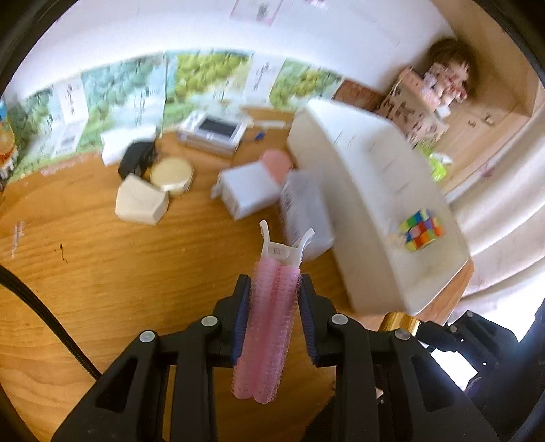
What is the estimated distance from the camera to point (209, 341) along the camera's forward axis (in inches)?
2.70

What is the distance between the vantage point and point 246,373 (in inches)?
3.47

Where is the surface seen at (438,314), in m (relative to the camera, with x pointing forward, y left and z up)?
(0.278, -0.312, -0.165)

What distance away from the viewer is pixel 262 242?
0.776 ft

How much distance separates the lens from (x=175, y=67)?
0.24 m

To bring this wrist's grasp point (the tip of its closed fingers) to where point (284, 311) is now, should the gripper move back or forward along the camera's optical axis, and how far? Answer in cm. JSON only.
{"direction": "back", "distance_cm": 2.8}

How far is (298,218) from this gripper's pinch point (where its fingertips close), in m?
0.08

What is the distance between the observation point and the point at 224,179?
0.727 feet

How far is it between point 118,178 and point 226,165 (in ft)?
0.49

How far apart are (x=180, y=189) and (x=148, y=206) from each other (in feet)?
0.15

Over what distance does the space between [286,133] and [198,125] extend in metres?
0.16

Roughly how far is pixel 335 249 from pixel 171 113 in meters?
0.34

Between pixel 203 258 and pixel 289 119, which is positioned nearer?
pixel 203 258

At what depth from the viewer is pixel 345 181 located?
0.21m

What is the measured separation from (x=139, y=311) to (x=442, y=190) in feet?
2.57

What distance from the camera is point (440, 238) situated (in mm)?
296

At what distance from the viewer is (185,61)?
242 millimetres

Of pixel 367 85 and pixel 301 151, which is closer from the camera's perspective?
pixel 301 151

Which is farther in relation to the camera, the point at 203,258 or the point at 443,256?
the point at 443,256

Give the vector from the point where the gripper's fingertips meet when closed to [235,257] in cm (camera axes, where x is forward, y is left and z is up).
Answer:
(8.8, 4.0, 0.3)

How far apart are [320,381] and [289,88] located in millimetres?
503

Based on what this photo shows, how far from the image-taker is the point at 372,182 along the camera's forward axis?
0.36 metres

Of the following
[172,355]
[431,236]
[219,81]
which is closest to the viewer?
[172,355]

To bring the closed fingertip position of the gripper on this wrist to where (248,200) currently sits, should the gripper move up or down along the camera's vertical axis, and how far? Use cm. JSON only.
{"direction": "up", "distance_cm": 6.3}

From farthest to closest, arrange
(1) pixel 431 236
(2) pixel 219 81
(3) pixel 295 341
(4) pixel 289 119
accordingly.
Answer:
(4) pixel 289 119
(2) pixel 219 81
(1) pixel 431 236
(3) pixel 295 341

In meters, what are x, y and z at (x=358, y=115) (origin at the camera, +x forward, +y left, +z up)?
(0.319, -0.155, 0.204)

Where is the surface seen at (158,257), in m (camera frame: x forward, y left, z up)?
(0.191, 0.117, -0.031)
